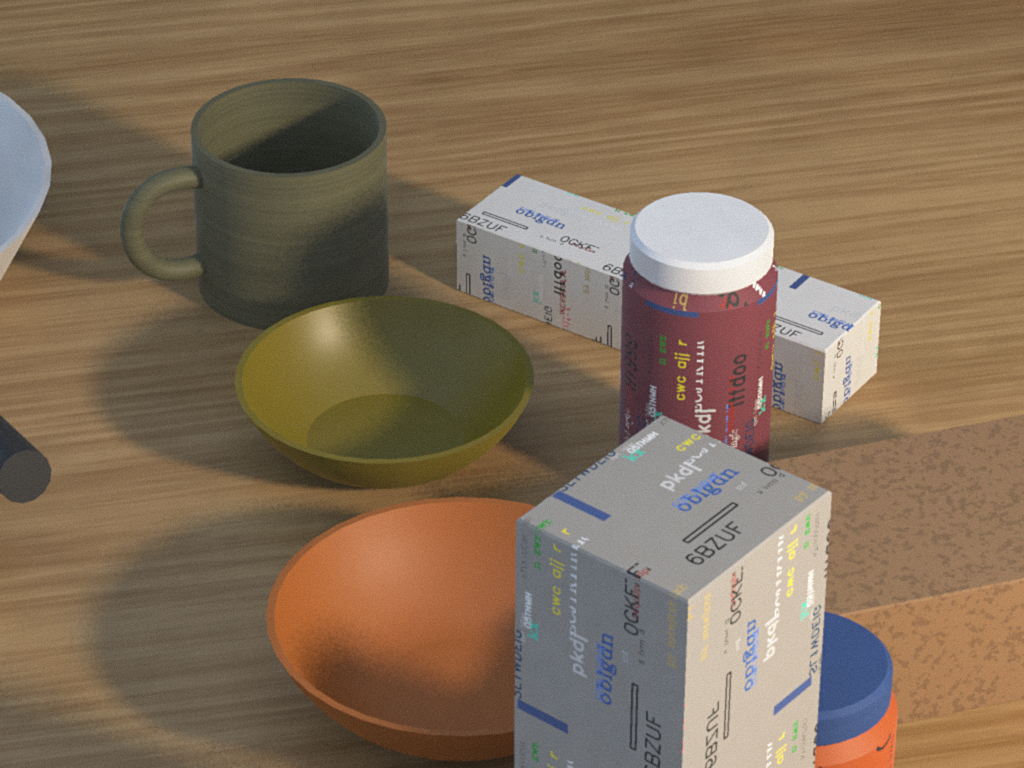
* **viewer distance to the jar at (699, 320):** 1.50 meters
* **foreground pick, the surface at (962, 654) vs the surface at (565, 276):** the surface at (962, 654)
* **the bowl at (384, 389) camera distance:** 1.63 meters
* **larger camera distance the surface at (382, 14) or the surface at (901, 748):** the surface at (382, 14)
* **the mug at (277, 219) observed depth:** 1.64 meters
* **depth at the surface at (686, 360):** 1.51 meters
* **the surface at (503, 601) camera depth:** 1.50 meters
